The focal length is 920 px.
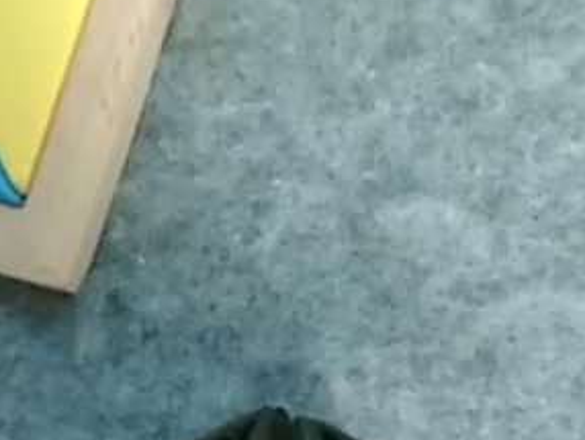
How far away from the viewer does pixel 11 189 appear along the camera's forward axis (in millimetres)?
130

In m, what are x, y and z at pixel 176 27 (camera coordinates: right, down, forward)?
(-0.017, -0.029, 0.143)

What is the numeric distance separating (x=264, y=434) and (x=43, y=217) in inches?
1.73

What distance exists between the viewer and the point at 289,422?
12.6 centimetres

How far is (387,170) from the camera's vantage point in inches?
5.39

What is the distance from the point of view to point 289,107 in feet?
0.457

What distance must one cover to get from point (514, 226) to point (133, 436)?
63mm

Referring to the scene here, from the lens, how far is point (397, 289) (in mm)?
133

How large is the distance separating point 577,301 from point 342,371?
0.117ft

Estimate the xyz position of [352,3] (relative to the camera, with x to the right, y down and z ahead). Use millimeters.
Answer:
(9, -33, 142)

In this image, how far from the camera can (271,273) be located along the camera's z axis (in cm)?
13.4

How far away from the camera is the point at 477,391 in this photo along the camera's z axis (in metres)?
0.130

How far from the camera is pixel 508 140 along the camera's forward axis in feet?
0.450

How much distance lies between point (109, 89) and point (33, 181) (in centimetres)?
1.7

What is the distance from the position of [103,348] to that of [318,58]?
0.175 feet

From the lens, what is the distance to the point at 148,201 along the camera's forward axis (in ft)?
0.450

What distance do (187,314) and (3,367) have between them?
0.027 metres

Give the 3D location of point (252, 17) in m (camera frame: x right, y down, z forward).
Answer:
(-0.006, -0.031, 0.142)
